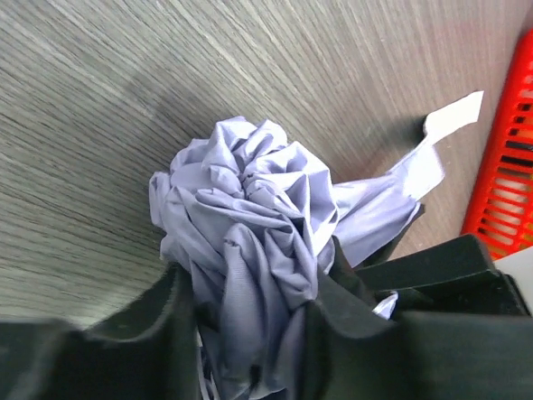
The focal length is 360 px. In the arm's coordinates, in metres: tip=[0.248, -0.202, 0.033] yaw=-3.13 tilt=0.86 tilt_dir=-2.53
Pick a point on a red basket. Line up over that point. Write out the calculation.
Red basket: pixel (506, 212)
Going straight down, the gripper lands at: (213, 241)
Offset right in the picture: about 0.409 m
Offset up in the picture: about -0.096 m, ignoring height (the point only appears above the landing spot because of the viewpoint)
Picture right, in the arm's axes = (cos(yaw), sin(yaw)) = (cos(-3.13), sin(-3.13)) = (-1.000, -0.012)
Picture up, in the arm's axes = (-sin(yaw), cos(yaw)) = (0.012, -1.000)
Move = offset right * picture right + offset up * picture up = 0.409 * (-1.000, -0.012) + (-0.096) * (0.012, -1.000) = (-0.410, 0.091) m
Target = tip + move = (0.248, -0.202) + (-0.410, 0.091) = (-0.162, -0.111) m
Distance to move = sqrt((-0.410)^2 + 0.091^2) = 0.420 m
Lined up before the move (within 0.02 m)? 0.420 >= 0.02, so no
